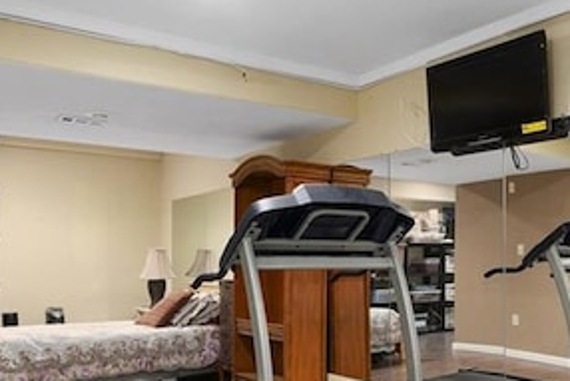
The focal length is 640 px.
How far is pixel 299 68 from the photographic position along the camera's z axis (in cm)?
479

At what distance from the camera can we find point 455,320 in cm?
431

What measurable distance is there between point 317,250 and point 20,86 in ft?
7.76

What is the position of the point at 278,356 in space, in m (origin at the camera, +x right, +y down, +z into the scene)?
(-0.06, 1.44, 5.48)

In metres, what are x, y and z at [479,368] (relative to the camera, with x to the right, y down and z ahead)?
(1.26, 1.15, 3.97)

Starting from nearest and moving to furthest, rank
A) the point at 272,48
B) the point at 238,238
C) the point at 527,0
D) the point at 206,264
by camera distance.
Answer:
the point at 238,238
the point at 527,0
the point at 272,48
the point at 206,264

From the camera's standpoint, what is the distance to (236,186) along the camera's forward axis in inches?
229

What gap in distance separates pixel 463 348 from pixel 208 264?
14.0 feet

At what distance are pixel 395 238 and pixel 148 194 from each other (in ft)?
21.3

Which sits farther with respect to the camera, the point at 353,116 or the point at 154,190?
the point at 154,190

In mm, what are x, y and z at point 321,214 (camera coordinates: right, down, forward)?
(168, 112, 2850)

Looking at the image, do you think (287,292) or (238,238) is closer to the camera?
(238,238)

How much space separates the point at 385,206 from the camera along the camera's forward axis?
2.89 metres

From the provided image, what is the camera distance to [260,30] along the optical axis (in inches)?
164

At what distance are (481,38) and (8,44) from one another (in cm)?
275

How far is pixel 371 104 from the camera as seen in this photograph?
501 centimetres

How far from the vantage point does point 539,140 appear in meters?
3.62

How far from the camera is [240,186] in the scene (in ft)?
19.4

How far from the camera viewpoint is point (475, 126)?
3.95 m

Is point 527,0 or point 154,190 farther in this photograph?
point 154,190

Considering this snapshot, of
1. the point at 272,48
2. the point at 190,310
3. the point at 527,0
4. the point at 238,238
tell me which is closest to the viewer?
the point at 238,238

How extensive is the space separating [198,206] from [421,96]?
14.8 feet

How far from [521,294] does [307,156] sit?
2484 millimetres
